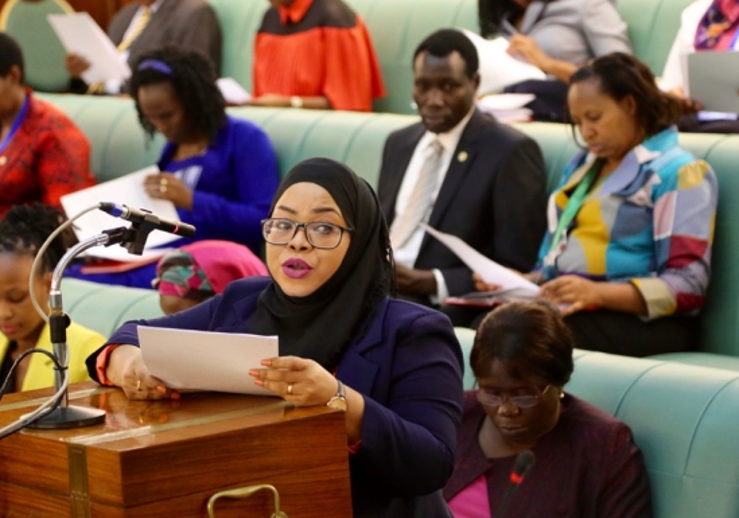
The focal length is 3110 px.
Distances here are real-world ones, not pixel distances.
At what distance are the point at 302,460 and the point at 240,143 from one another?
5.52 metres

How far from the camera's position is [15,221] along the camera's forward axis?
6.44 meters

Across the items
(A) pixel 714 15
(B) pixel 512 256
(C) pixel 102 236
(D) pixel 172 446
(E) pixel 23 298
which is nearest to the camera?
(D) pixel 172 446

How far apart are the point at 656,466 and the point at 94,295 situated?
216 cm

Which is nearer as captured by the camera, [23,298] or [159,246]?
[23,298]

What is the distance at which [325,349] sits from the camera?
4.27m

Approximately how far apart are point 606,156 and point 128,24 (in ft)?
21.0

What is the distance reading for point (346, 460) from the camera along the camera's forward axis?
366 centimetres

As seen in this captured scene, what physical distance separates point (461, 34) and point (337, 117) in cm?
106

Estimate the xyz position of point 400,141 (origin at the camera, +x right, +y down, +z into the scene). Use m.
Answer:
(0.08, -0.31, 8.22)

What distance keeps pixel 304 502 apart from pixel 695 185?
135 inches

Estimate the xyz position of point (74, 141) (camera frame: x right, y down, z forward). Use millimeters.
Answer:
(-933, -371, 9840)

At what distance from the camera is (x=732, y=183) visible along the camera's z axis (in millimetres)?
7035

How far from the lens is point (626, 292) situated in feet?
22.4

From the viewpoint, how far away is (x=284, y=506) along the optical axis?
354cm

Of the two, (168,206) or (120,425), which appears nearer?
(120,425)

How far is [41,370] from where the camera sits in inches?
239

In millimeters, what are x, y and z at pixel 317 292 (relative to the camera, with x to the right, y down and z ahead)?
(-73, 47, 4335)

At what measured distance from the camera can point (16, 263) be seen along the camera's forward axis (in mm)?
6218

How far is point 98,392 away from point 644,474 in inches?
57.7

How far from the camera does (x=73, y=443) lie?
11.2 feet

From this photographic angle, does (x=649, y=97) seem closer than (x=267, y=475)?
No

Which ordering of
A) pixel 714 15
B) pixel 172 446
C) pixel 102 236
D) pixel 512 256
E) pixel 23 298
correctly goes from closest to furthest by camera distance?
pixel 172 446, pixel 102 236, pixel 23 298, pixel 512 256, pixel 714 15
